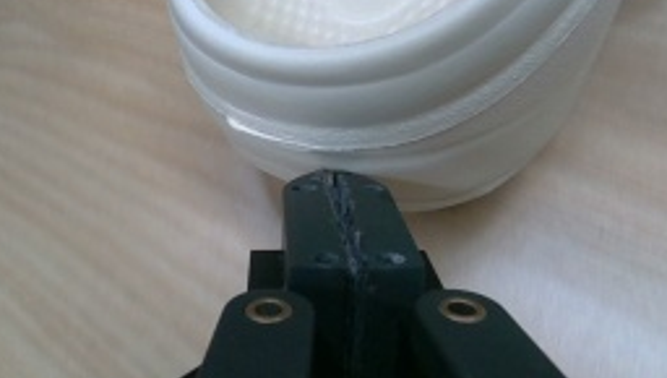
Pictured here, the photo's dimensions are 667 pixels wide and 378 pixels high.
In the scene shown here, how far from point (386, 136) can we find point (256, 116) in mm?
27

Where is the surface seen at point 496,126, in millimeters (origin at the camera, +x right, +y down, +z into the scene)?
(27, -11, 98)

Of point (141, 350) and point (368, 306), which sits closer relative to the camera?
point (368, 306)

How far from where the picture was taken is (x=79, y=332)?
0.147 metres

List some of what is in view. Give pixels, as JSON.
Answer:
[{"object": "cream clog", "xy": [412, 22]}]

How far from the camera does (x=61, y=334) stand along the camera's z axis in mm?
148

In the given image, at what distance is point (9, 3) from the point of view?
8.15 inches

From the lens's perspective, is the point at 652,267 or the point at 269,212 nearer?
the point at 652,267

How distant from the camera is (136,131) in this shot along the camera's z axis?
170mm

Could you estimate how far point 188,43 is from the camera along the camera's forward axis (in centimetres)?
10.7

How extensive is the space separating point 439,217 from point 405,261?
6.2 centimetres

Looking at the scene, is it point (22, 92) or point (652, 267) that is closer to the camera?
point (652, 267)

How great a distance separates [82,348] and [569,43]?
0.441ft

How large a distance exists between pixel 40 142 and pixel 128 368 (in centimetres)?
8.3

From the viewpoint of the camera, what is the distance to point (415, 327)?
0.239 ft

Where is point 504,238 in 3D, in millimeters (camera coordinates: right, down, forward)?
(39, 12, 136)

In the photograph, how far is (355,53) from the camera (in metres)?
0.089

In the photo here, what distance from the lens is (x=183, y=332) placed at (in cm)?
14.2
